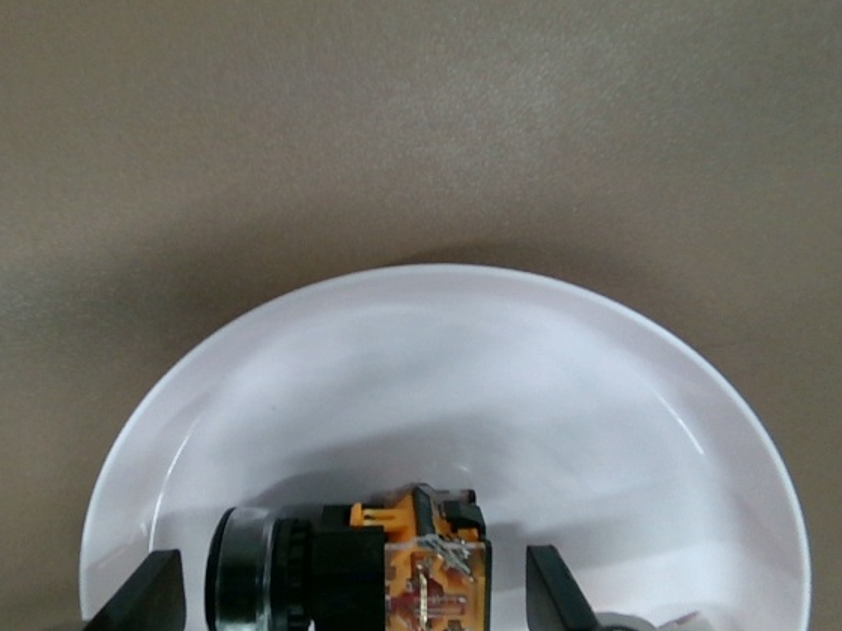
to reach the plate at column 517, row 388 the gripper should move how much each direction in its frame
Should be 4.4 centimeters right, 4.9 centimeters up and 0.5 centimeters back.
